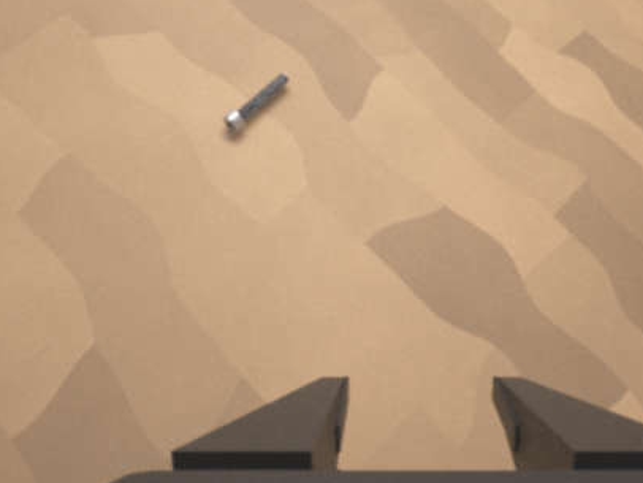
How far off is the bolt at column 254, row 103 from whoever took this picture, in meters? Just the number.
0.231
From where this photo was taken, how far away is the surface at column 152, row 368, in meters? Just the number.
0.186
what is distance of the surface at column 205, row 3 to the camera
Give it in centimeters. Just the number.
26.4
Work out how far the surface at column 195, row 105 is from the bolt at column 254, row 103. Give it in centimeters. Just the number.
2.9
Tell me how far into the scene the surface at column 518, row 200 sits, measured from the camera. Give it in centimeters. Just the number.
22.7
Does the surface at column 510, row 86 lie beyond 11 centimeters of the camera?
Yes.
